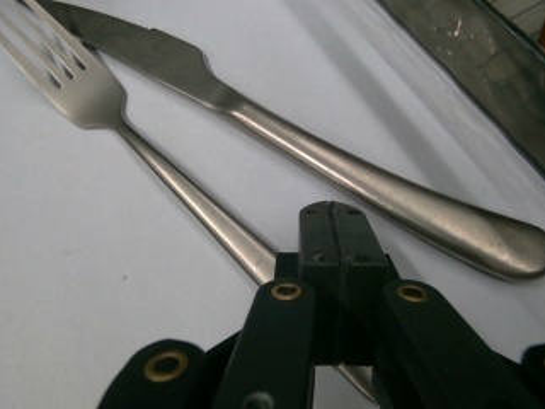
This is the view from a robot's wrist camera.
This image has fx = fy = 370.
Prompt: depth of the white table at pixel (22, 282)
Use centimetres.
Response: Around 12.3cm.

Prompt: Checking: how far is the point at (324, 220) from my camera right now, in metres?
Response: Maybe 0.088m.

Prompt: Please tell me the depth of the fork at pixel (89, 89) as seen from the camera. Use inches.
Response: Approximately 5.7in.

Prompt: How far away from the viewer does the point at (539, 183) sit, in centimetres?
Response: Roughly 11.1cm.

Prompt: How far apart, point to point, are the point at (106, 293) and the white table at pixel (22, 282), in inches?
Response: 1.2in or so.

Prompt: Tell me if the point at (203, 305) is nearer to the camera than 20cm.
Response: Yes.

